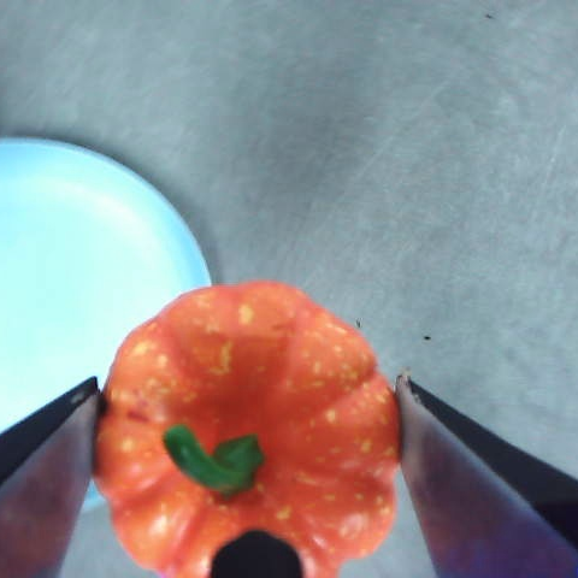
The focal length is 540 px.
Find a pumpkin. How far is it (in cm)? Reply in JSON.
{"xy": [246, 416], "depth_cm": 12.1}
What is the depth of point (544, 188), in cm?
41.8
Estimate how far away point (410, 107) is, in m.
0.387
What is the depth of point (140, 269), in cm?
32.9
